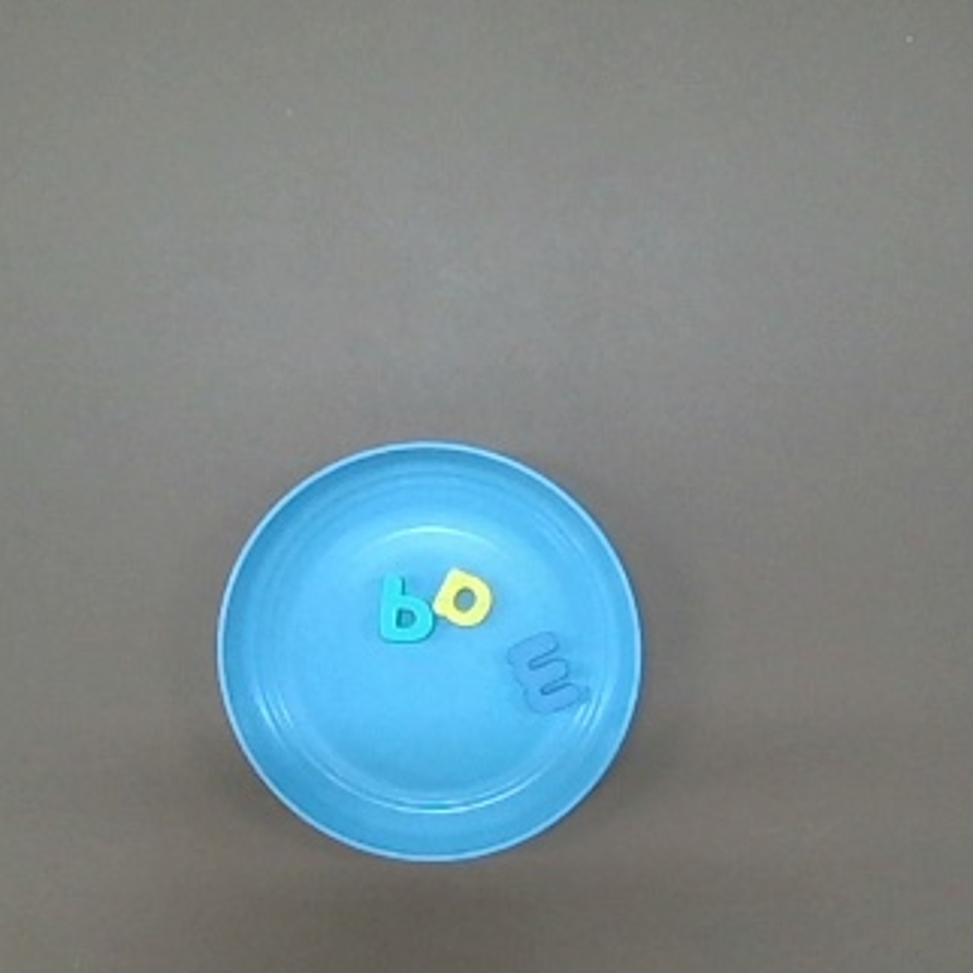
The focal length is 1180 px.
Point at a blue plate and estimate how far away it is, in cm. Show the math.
Position in the image: (415, 729)
Edges: (219, 652), (642, 652)
Apparent span = 642 - 219 = 423 px
Real span: about 19.7 cm
Distance from the camera = focal length * real span / apparent span = 1180 * 19.7 / 423 = 55.0 cm
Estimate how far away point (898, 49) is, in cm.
52.8
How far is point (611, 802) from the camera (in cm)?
57.8
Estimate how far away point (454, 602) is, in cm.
55.9
